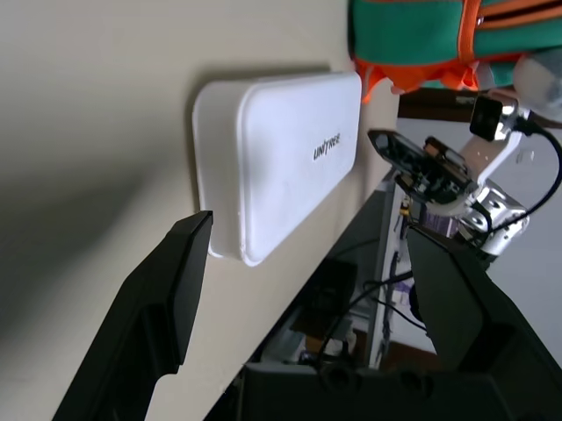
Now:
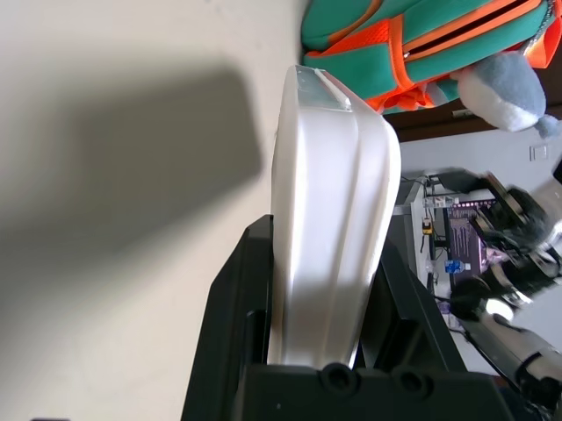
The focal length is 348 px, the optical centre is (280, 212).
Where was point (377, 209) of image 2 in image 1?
moved
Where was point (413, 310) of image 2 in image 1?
on the gripper
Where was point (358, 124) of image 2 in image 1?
moved
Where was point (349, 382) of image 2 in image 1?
on the gripper
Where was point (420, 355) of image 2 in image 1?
on the gripper
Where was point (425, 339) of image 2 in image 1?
on the gripper
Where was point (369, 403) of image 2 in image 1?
on the gripper
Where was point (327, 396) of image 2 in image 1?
on the gripper
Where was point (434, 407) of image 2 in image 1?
on the gripper
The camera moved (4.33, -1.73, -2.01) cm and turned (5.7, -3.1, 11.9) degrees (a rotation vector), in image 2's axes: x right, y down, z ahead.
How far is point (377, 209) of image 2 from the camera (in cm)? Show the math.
In image 1: it moved, so can't triangulate
Depth by eye ≈ 8.4 cm
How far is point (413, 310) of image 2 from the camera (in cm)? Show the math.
In image 1: it moves with the camera, so can't triangulate
Depth by eye ≈ 8.4 cm
